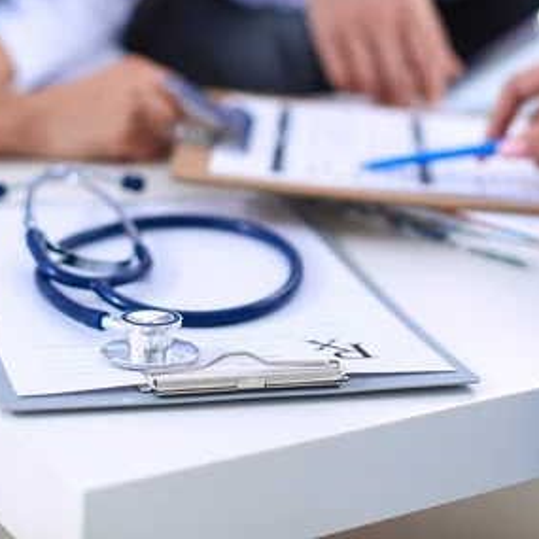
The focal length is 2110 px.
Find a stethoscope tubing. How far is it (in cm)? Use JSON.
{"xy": [144, 265], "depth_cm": 107.4}
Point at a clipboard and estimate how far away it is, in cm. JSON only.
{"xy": [216, 140], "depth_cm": 128.5}
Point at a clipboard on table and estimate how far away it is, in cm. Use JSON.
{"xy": [341, 125], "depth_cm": 136.0}
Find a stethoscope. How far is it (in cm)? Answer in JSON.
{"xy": [133, 269], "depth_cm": 106.5}
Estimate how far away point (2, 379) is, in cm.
94.8
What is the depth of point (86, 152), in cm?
135.2
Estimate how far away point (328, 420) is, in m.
0.943
